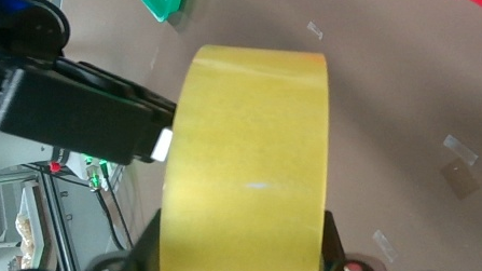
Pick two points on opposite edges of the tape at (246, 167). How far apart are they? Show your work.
Real size ≈ 5.0 cm
Edge pixels: (165, 181), (325, 193)
Apparent size = √((325 - 165)² + (193 - 181)²) = 160 px
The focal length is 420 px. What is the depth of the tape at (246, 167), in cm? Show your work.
Distance = focal length × real size / apparent size = 420 × 5.0 / 160 = 13.1 cm
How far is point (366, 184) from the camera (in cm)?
43.5
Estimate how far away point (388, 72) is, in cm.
41.3
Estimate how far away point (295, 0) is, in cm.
51.7
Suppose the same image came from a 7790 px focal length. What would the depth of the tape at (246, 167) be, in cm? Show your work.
Distance = focal length × real size / apparent size = 7790 × 5.0 / 160 = 243.4 cm
